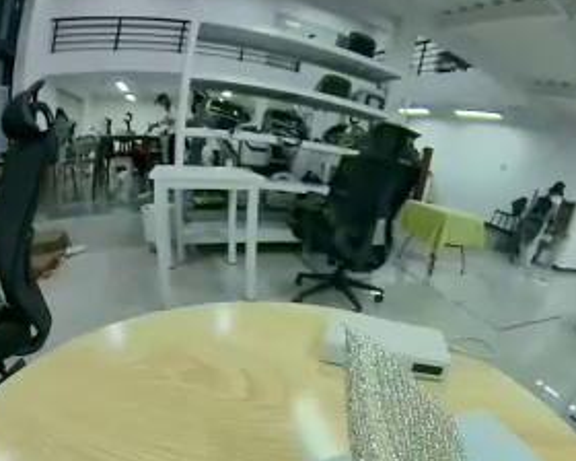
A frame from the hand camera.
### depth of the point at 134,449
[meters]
I'd estimate 0.20 m.

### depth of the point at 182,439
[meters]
I'd estimate 0.21 m.

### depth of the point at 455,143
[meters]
I'd estimate 6.68 m.

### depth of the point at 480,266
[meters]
I'd estimate 3.83 m.

